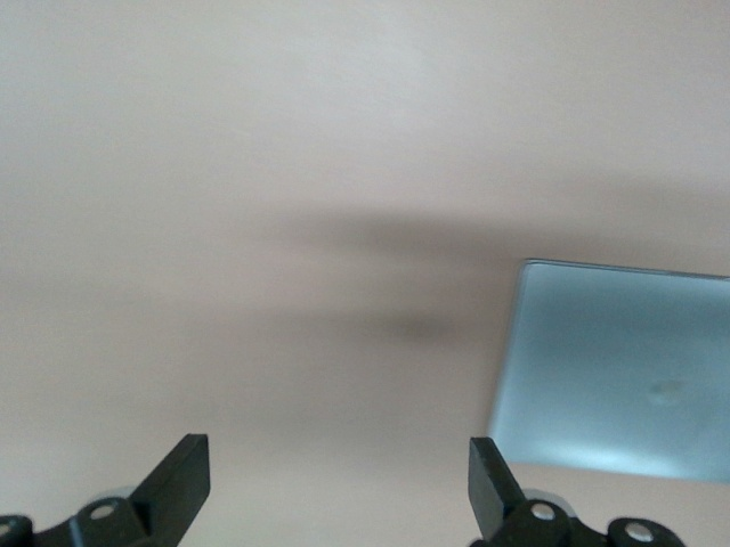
Prompt: Could you estimate how far pixel (518, 292) is from the camera?
Response: roughly 39.1 cm

Prompt: Quick one: depth of pixel (524, 325)?
Response: roughly 39.9 cm

Prompt: Farther one, pixel (51, 121) or pixel (129, 336)?
Response: pixel (129, 336)

Prompt: I'd like to know the distance between pixel (129, 336) and pixel (119, 165).
Response: roughly 16.2 cm

Prompt: What depth does the camera see pixel (169, 259) at?
Response: roughly 40.0 cm

